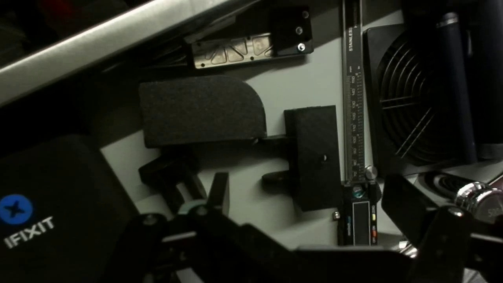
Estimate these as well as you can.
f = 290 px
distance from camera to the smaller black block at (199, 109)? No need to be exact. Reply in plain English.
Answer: From the viewpoint of this photo, the smaller black block at (199, 109) is 19 centimetres away.
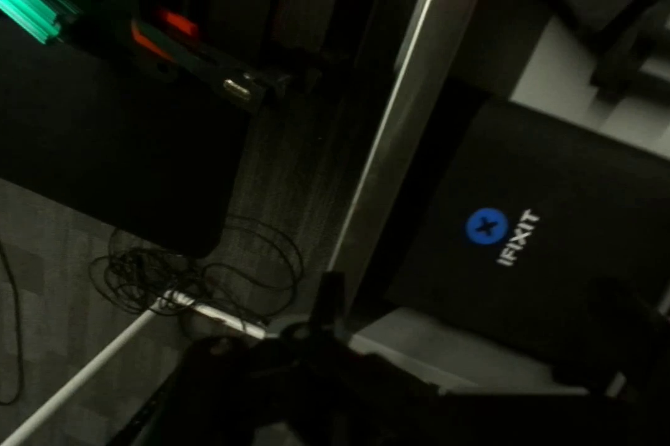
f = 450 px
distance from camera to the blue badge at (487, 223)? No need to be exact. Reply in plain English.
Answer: From the viewpoint of this photo, the blue badge at (487, 223) is 25 centimetres away.
